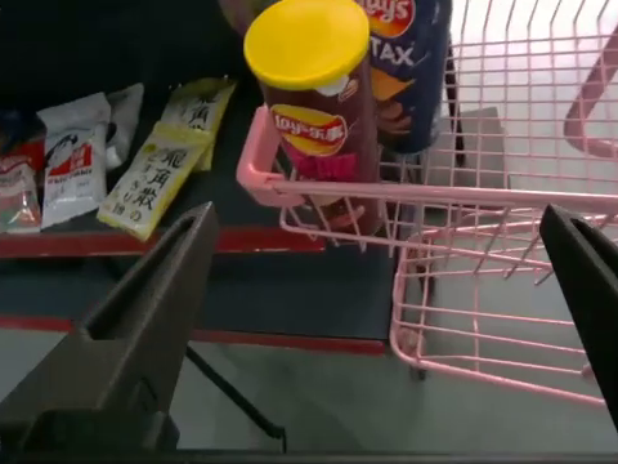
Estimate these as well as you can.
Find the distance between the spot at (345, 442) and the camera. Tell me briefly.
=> About 886 millimetres from the camera.
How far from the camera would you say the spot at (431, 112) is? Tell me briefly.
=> 386 millimetres or so.
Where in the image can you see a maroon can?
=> (314, 116)
